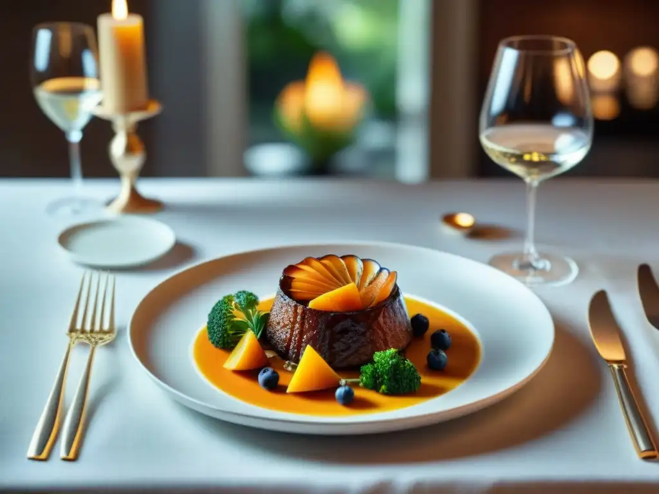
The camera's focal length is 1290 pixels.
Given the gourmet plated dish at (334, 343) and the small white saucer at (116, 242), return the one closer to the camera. The gourmet plated dish
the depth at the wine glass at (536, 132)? About 106.5 cm
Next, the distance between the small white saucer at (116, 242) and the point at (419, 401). About 39.3 cm
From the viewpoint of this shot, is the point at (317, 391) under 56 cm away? No
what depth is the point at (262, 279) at About 105.3 cm
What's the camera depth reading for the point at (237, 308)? About 94.3 cm
